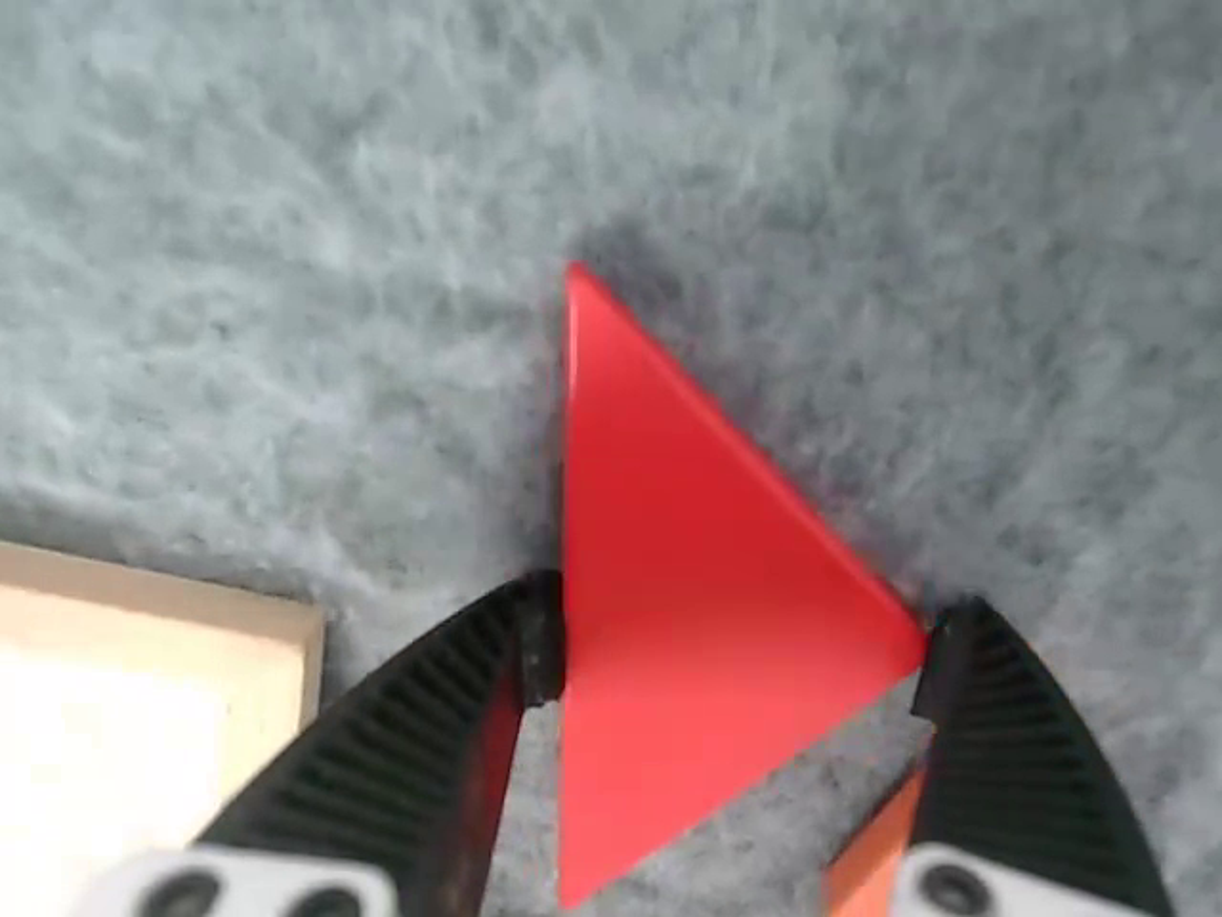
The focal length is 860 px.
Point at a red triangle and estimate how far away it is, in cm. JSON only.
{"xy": [732, 631], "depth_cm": 11.2}
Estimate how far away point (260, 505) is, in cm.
11.3
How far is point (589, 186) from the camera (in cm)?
9.6
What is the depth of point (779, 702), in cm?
11.6
